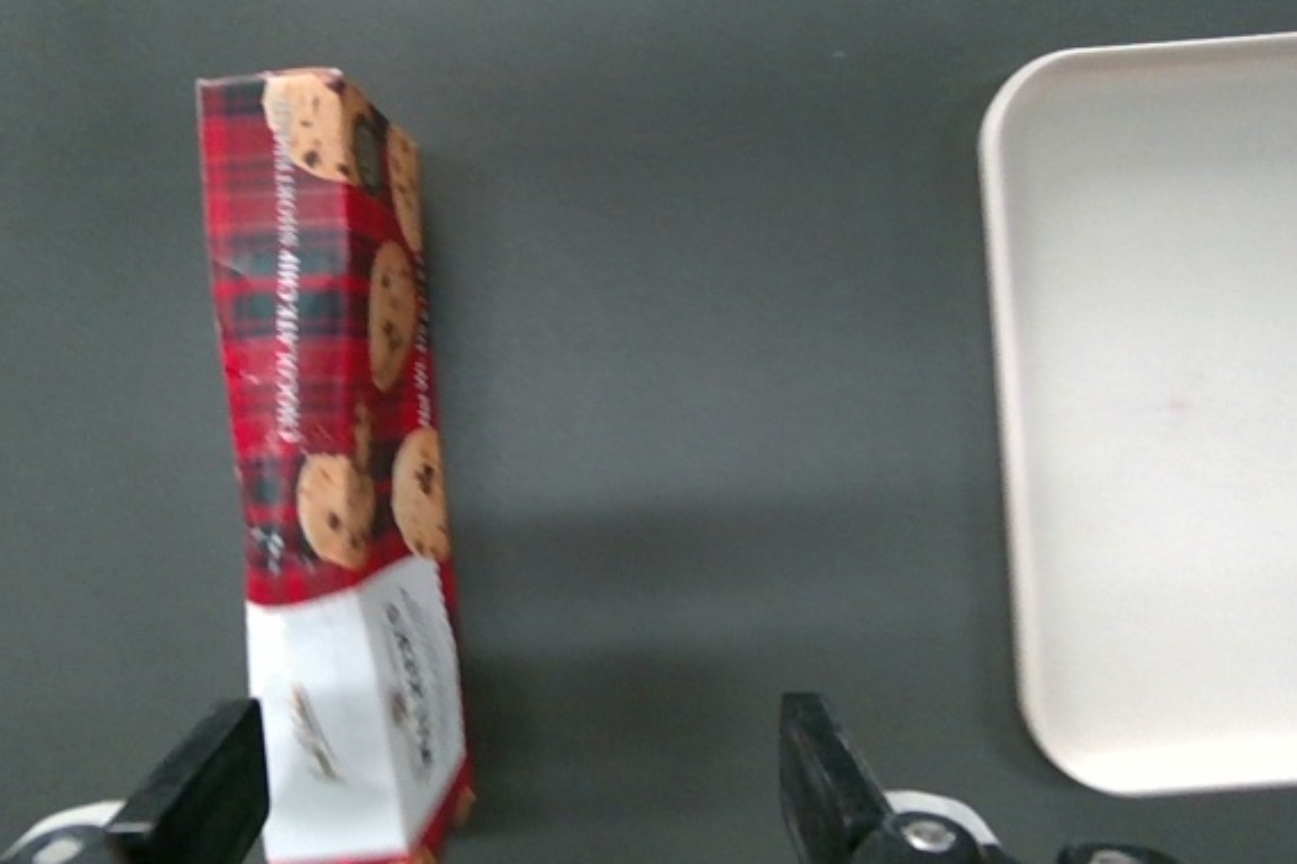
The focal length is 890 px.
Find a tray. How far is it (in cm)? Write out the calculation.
Position in the image: (1156, 429)
Edges: (1141, 46), (1141, 792)
Size in the image = 792 − 46 = 746 px
Real size ≈ 26.5 cm
Depth = focal length × real size / size in the image = 890 × 26.5 / 746 = 31.6 cm
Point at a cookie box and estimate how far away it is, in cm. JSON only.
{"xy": [336, 475], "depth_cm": 23.0}
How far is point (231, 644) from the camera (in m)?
0.311
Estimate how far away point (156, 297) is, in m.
0.309
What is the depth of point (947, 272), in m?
0.313
